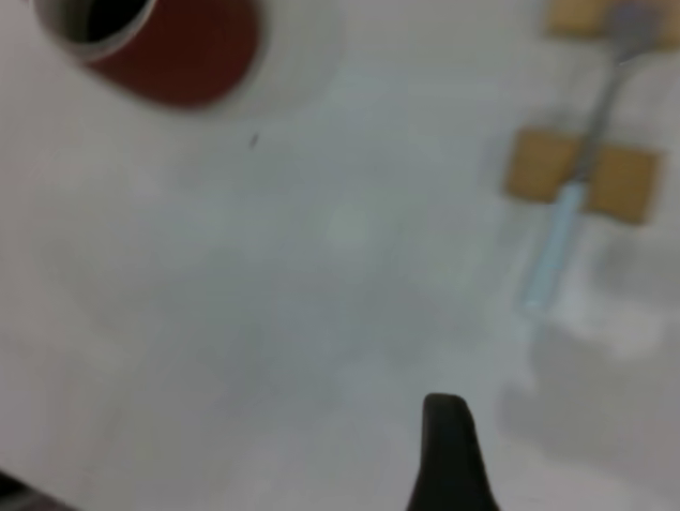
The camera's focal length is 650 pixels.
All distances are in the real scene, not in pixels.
[INFO] pixel (233,130) to pixel (388,203) straight line: 10.9 cm
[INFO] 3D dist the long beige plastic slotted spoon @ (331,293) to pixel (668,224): Can't see any long beige plastic slotted spoon
[INFO] pixel (503,470) depth (from camera): 32.9 cm
